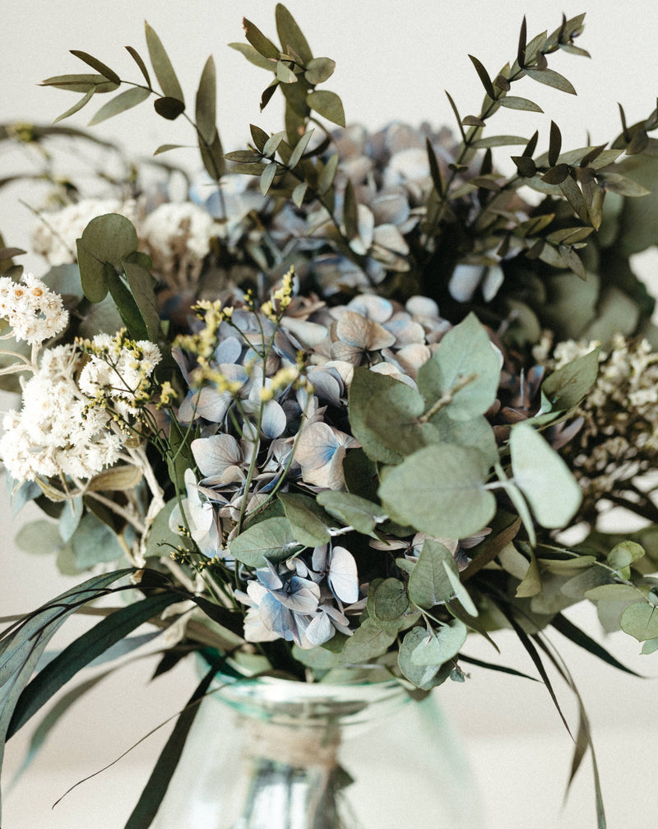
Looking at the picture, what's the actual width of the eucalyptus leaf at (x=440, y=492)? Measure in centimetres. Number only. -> 4.8
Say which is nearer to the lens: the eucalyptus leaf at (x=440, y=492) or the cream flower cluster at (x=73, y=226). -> eucalyptus leaf
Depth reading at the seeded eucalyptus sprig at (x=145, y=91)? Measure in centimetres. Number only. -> 61.9
